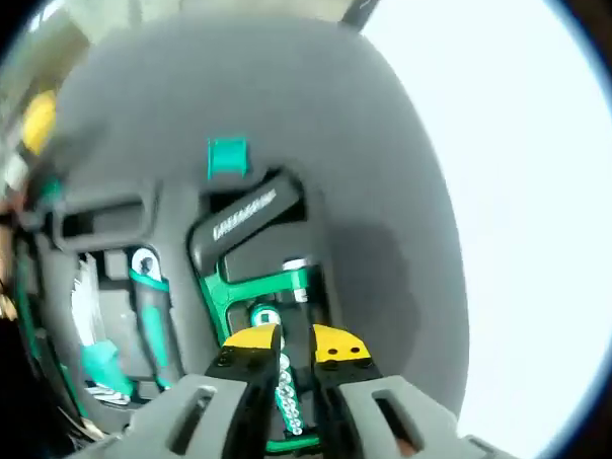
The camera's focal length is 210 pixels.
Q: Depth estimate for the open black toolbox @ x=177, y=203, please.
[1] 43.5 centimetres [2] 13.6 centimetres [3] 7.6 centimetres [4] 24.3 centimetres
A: [2] 13.6 centimetres
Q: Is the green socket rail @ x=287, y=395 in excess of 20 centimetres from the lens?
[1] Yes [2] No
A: [2] No
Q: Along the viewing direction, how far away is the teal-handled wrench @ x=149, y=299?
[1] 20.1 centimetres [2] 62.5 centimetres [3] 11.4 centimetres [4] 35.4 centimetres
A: [3] 11.4 centimetres
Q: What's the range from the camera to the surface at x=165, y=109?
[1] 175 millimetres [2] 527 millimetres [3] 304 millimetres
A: [1] 175 millimetres
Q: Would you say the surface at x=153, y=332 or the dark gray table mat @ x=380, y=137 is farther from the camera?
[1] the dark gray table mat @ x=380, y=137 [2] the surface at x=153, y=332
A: [1] the dark gray table mat @ x=380, y=137
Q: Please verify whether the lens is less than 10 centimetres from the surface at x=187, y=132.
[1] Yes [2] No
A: [2] No
